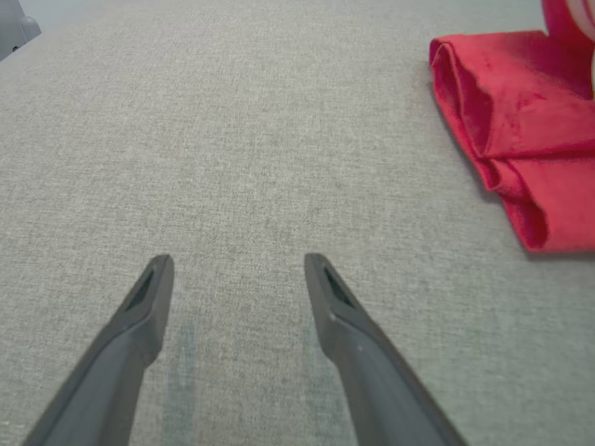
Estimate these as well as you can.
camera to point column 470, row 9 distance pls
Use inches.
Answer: About 12.6 in.
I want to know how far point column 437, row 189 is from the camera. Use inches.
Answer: About 6.4 in.
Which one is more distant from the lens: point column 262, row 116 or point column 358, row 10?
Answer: Point column 358, row 10.
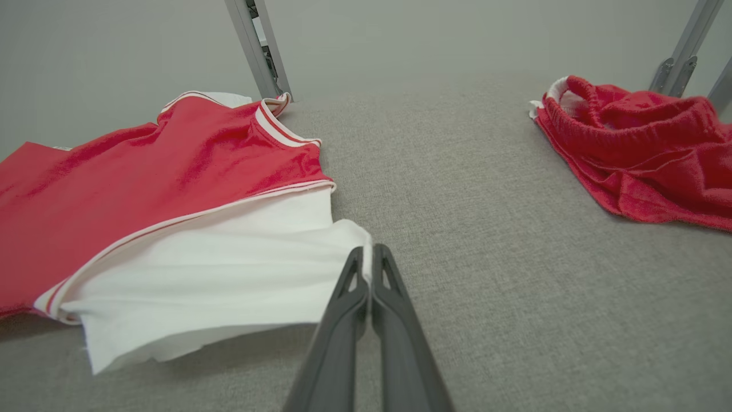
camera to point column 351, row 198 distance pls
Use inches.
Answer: About 7.6 in.
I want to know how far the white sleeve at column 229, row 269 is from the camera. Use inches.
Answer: About 5.8 in.
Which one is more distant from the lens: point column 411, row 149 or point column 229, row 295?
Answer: Point column 411, row 149.
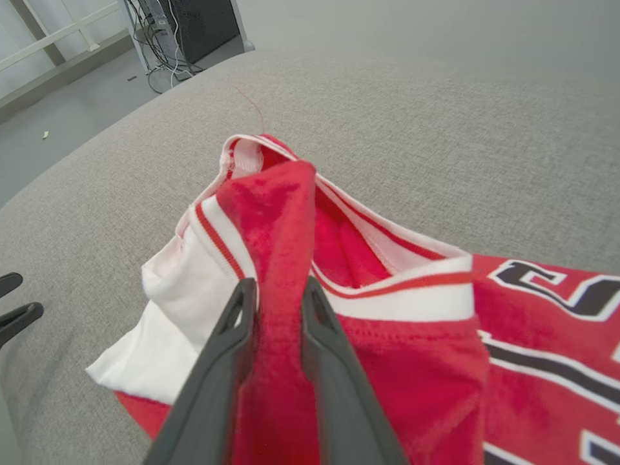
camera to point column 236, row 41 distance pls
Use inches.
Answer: About 70.5 in.
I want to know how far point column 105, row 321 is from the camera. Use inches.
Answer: About 7.2 in.
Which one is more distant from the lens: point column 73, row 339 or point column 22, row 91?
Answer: Point column 22, row 91.
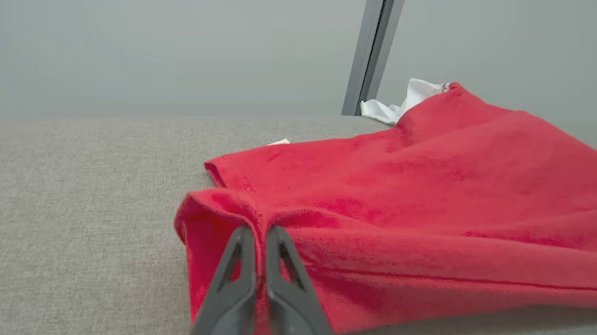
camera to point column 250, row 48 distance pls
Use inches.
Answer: About 23.8 in.
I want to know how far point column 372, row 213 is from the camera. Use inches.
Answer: About 8.1 in.
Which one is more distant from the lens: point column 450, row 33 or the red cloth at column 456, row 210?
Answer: Point column 450, row 33.
